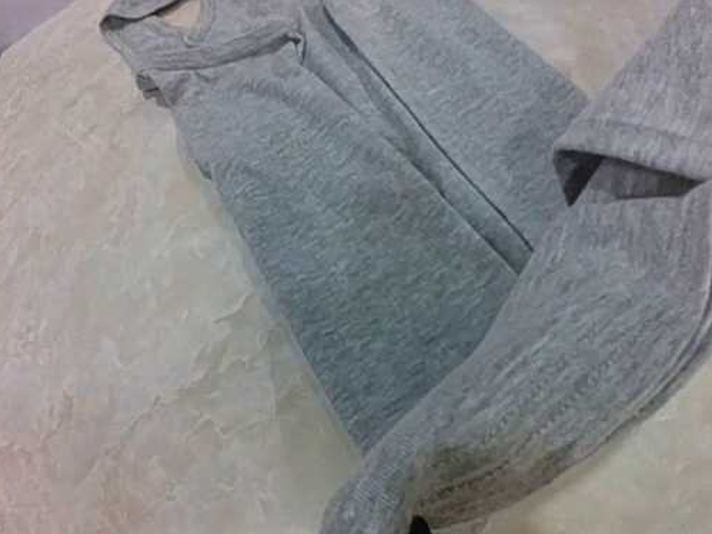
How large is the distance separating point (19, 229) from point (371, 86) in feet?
0.99

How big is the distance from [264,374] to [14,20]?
0.59 meters

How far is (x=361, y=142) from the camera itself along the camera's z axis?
0.26 m

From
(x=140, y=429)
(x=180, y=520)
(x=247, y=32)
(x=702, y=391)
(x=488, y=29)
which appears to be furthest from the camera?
(x=247, y=32)

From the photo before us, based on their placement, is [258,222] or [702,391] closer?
[702,391]

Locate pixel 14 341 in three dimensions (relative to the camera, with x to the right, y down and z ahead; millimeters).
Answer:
(-254, 52, 297)

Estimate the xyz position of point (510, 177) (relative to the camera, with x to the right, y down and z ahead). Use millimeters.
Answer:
(80, -47, 242)

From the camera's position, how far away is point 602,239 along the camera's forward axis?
10.9 centimetres

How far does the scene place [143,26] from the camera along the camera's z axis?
0.38 meters

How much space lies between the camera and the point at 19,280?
315 mm

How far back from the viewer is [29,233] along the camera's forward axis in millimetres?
329

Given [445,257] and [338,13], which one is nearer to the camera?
[445,257]

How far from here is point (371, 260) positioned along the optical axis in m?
0.24

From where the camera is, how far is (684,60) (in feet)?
0.32

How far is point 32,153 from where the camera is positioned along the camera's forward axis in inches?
14.34

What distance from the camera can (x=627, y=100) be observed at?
112 millimetres

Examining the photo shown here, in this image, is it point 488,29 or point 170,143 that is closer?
point 488,29

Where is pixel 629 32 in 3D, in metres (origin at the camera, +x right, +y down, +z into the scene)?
(0.177, -0.158, 0.259)

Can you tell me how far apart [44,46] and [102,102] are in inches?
7.56

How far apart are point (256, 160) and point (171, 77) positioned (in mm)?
110

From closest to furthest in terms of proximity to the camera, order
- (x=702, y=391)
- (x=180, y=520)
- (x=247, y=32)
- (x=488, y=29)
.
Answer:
(x=702, y=391)
(x=180, y=520)
(x=488, y=29)
(x=247, y=32)

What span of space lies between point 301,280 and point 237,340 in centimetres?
4.8
